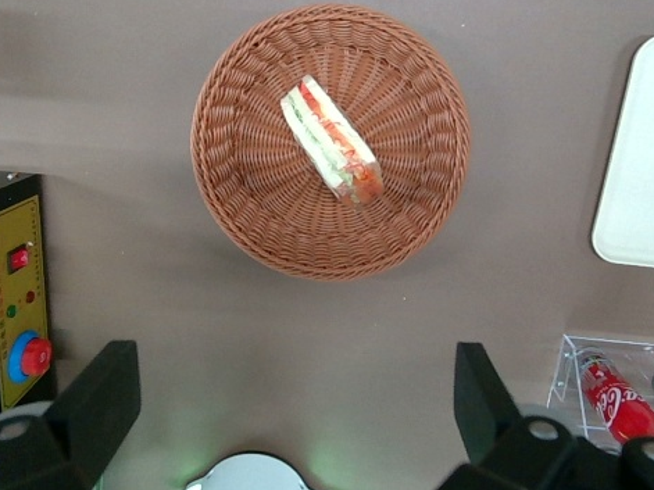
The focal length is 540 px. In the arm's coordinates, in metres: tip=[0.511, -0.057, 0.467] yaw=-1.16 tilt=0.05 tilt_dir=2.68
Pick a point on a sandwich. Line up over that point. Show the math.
Sandwich: pixel (331, 142)
Where the gripper would land: (340, 161)
Error right in the image: about -0.008 m
Error up in the image: about 0.016 m
Image right, in the arm's axes = (cos(yaw), sin(yaw)) = (cos(-1.16), sin(-1.16)) = (0.399, -0.917)
Image up, in the arm's axes = (-sin(yaw), cos(yaw)) = (0.917, 0.399)
Move = error right * image right + error up * image up = -0.008 * (0.399, -0.917) + 0.016 * (0.917, 0.399) = (0.011, 0.014) m
New position = tip + move = (0.511, -0.057) + (0.011, 0.014) = (0.522, -0.043) m
Length of the move = sqrt(0.011^2 + 0.014^2) = 0.018 m
Lined up to begin with (within 0.02 m)? 0.018 < 0.02, so yes
